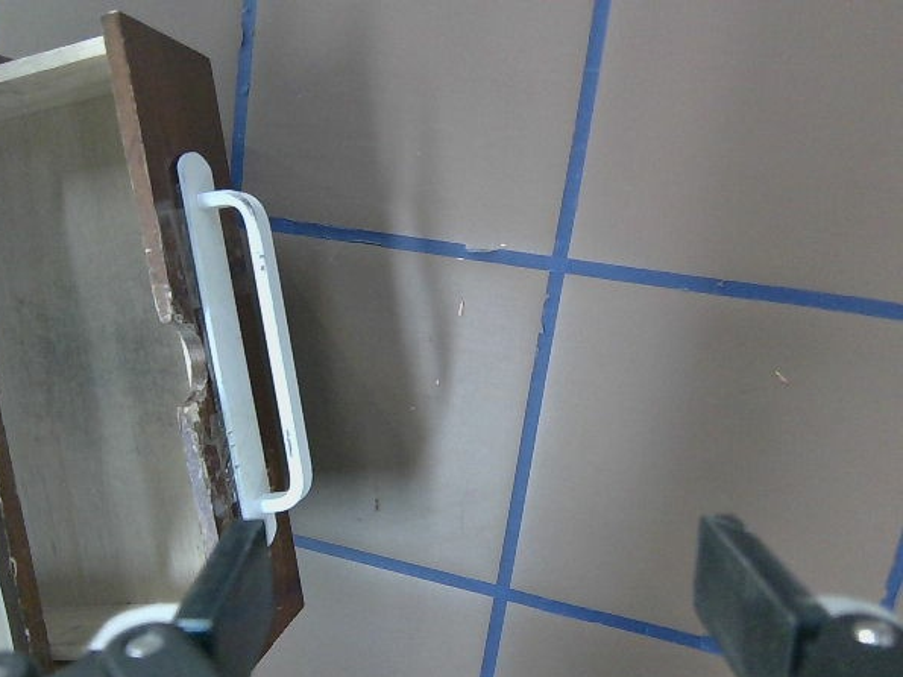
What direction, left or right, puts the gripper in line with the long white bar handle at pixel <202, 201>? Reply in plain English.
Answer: From the hand's current position, the long white bar handle at pixel <202, 201> is to the left.
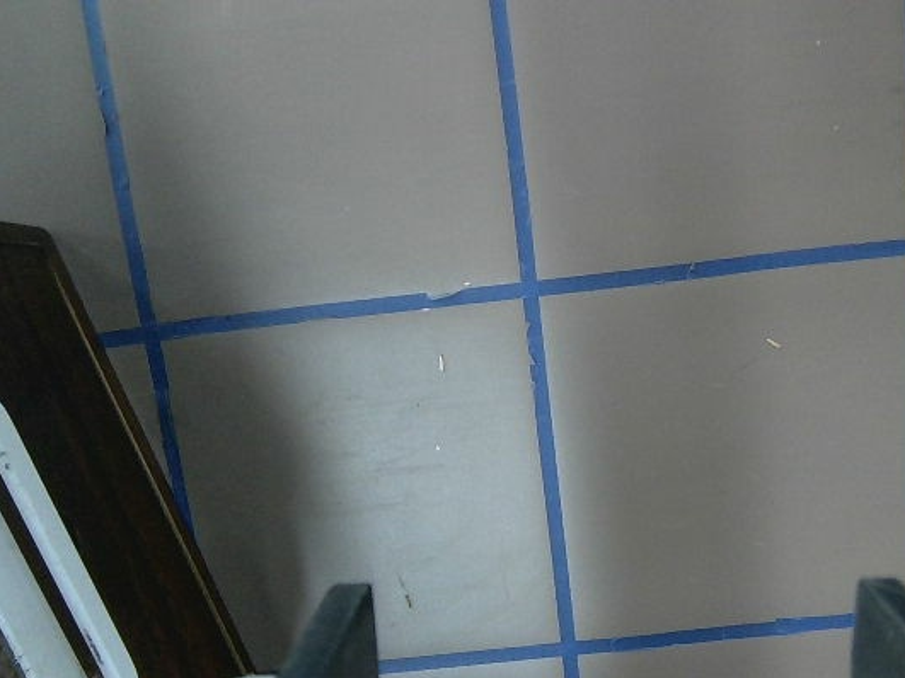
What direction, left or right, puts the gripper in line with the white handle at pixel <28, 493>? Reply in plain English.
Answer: From the hand's current position, the white handle at pixel <28, 493> is to the left.
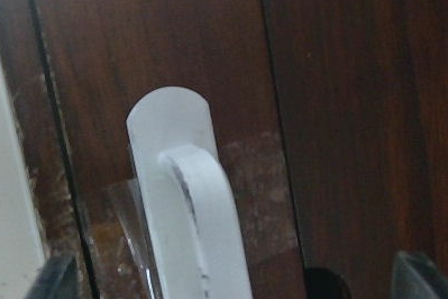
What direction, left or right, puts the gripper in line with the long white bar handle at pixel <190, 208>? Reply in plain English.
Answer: From the hand's current position, the long white bar handle at pixel <190, 208> is to the left.
